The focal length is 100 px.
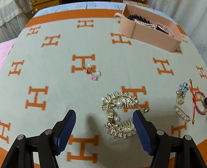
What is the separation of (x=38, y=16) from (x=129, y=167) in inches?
21.14

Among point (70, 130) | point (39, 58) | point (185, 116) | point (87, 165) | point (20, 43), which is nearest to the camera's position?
point (70, 130)

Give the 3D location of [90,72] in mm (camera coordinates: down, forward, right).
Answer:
(-19, 181, -23)

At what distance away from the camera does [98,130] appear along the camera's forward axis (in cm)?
14.0

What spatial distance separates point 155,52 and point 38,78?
0.866ft

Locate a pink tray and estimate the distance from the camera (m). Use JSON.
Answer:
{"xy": [154, 38], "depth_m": 0.211}

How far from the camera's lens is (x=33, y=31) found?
24.2 centimetres

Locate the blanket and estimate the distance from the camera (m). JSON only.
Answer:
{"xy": [53, 75], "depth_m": 0.175}

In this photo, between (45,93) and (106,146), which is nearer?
(106,146)

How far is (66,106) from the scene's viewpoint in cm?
15.2

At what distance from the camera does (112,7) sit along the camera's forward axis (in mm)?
328

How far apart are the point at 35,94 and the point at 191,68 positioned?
1.243ft

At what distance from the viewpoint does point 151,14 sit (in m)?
0.251

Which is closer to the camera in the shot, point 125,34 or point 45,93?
point 45,93

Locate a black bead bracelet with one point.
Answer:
(137,18)

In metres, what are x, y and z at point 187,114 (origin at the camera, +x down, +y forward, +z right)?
(0.063, 0.154, 0.174)

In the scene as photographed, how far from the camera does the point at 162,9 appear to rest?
603 mm

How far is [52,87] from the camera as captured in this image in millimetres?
165

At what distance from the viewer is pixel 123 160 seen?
120mm

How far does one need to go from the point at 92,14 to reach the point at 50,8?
0.773 feet
